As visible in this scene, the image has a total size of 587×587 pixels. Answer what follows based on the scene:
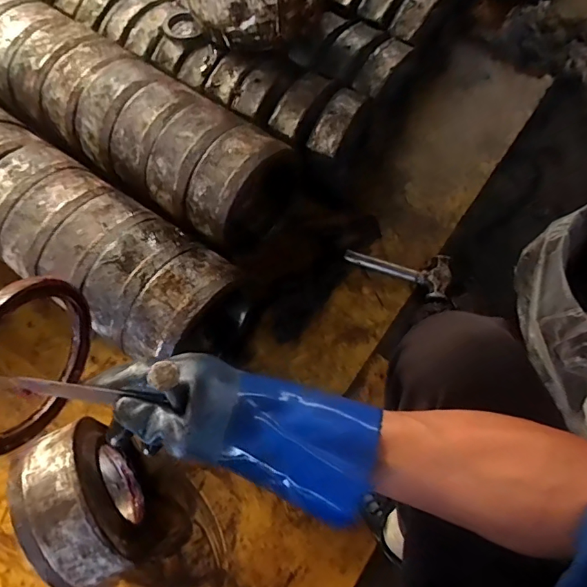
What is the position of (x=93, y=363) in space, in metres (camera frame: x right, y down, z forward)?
(-0.390, 0.137, 0.902)

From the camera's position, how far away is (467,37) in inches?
44.89

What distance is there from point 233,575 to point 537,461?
61.3cm

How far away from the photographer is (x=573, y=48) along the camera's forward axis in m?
1.086

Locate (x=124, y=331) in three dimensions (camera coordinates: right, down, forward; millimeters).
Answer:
(-256, 59, 705)

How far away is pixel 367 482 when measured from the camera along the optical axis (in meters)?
0.310

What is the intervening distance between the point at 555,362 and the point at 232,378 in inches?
25.79

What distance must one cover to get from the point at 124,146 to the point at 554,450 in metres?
0.799

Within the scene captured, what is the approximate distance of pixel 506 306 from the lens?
3.338ft

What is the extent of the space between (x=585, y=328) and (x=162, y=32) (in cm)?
95.1

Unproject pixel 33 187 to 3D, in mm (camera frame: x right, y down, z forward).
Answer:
(-426, -173, 776)

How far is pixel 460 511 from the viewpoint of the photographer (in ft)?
1.063

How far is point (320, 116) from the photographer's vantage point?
0.870 meters

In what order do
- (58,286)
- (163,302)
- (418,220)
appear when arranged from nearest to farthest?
(58,286), (163,302), (418,220)

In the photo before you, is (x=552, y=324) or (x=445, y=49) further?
(x=445, y=49)

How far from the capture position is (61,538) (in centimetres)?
57.4

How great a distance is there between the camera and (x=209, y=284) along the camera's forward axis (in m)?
0.699

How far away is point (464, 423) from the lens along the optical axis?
0.338m

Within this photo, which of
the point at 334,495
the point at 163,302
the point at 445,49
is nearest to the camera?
the point at 334,495

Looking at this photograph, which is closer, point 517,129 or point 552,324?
point 552,324

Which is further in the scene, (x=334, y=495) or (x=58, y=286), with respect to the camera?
(x=58, y=286)

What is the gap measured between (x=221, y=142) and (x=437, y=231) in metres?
0.478

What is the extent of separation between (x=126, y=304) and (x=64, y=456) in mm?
223
